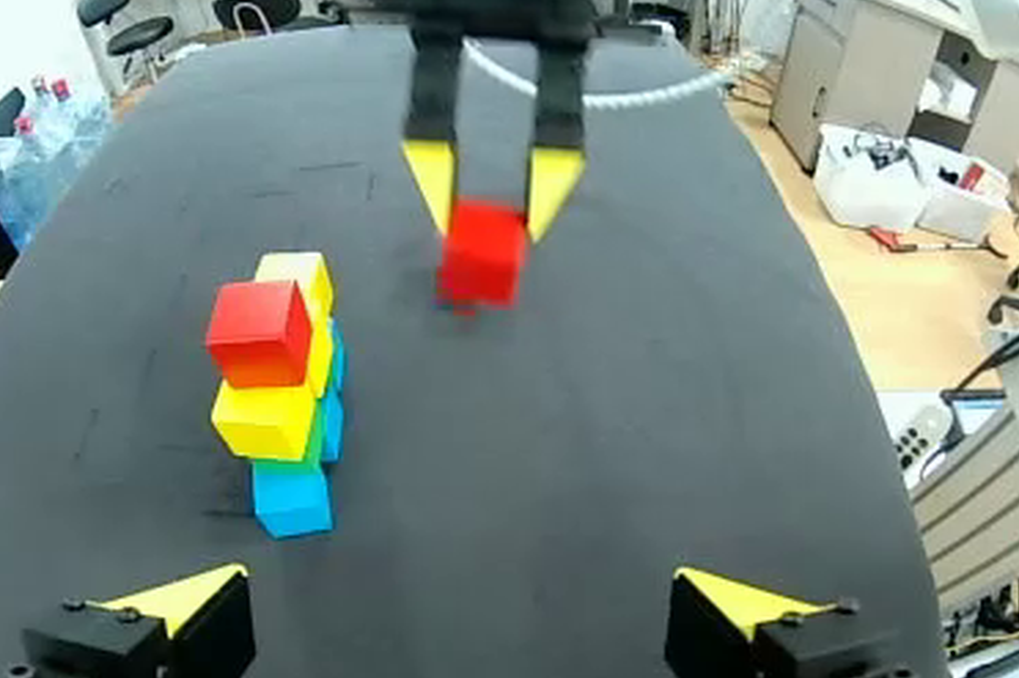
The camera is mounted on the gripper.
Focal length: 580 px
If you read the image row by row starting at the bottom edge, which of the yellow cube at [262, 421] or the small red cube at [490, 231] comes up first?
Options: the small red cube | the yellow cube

the yellow cube

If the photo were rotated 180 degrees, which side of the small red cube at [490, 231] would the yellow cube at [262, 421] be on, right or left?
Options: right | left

right

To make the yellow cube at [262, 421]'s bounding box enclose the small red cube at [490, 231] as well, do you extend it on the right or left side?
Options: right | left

right

